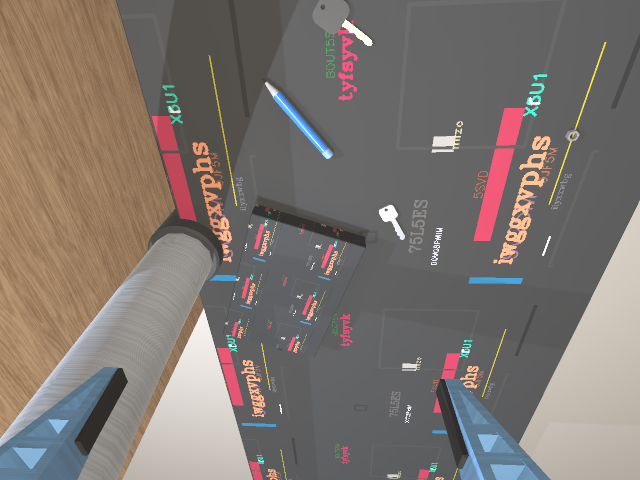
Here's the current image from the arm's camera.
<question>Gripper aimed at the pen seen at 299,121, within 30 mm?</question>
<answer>yep</answer>
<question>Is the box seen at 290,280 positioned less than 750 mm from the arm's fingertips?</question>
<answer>yep</answer>
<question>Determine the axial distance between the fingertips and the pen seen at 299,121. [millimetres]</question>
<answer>300</answer>
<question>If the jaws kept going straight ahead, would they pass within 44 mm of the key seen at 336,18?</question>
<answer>nope</answer>
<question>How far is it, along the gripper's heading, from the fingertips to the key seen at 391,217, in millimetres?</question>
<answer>303</answer>
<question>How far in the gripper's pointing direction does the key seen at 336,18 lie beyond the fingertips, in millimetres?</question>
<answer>304</answer>
